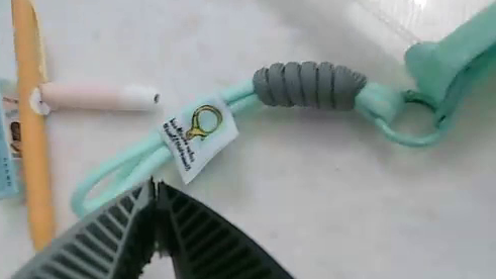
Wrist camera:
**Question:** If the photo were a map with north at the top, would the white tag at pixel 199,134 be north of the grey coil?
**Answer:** no

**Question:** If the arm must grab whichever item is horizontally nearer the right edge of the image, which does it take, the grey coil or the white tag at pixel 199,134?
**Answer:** the grey coil

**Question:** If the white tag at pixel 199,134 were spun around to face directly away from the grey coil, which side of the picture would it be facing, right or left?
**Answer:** left

